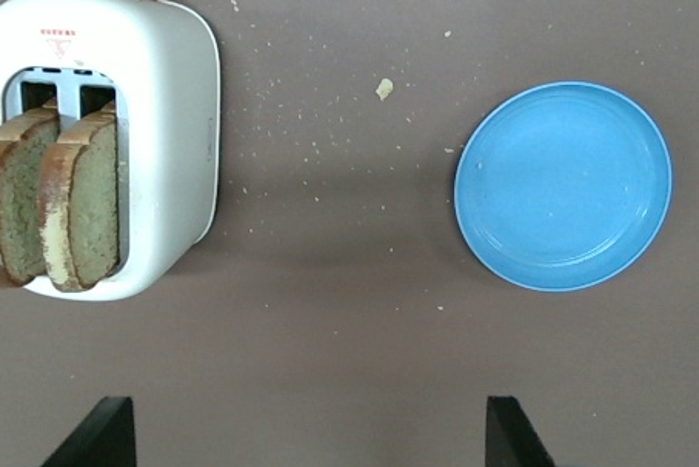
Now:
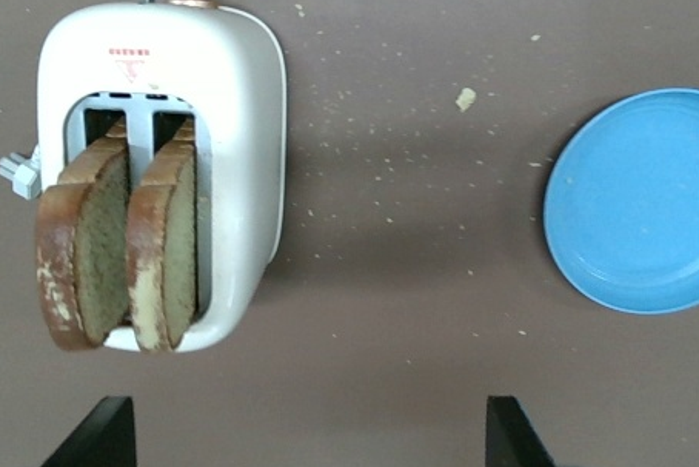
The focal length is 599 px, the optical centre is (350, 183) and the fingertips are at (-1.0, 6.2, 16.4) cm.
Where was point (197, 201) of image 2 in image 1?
[118, 164]
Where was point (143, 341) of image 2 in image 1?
[55, 277]
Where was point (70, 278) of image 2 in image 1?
out of view
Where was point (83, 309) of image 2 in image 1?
[4, 248]
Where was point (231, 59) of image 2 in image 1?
[147, 39]
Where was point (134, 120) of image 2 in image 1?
[64, 93]
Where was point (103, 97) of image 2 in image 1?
[37, 72]
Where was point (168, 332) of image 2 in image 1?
[76, 270]
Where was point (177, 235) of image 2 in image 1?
[92, 190]
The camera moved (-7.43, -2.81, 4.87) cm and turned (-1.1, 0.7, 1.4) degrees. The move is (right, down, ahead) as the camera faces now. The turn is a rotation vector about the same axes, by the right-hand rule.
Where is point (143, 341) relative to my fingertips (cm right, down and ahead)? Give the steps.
In image 1: (55, 277)
Lens distortion: small
With the camera's turn undone = (55, 277) rotated by (1.1, -0.7, -1.4) degrees = (49, 273)
Parallax in x = 49 - 143 = -94 px
Pixels from centre = 49 - 350 = -301 px
Depth = (focal length * move right - pixels from centre * move ahead) / parallax = (599 * (-7.43) - (-301) * 4.87) / (-94) = (-4450.57 - (-1465.87)) / (-94) = -2984.7 / (-94) = 31.8 cm
Right of the camera = (x - centre x) * depth / focal length = (143 - 350) * 31.8 / 599 = -11.0 cm
Down from the camera = (y - centre y) * depth / focal length = (341 - 183) * 31.8 / 599 = 8.4 cm
Offset = (right, down, depth) - fingertips = (-11.0, 8.4, 31.8) - (-1.0, 6.2, 16.4) = (-10.0, 2.2, 15.4) cm
Between the fingers? no
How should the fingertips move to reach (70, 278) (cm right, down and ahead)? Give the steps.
In image 1: out of view, so can't triangulate
Estimated depth: about 29.3 cm
Right of the camera = (x - centre x) * depth / focal length = (70 - 350) * 29.3 / 599 = -13.7 cm
Down from the camera = (y - centre y) * depth / focal length = (278 - 183) * 29.3 / 599 = 4.6 cm
Offset = (right, down, depth) - fingertips = (-13.7, 4.6, 29.3) - (-1.0, 6.2, 16.4) = (-12.7, -1.6, 12.9) cm
Between the fingers? no
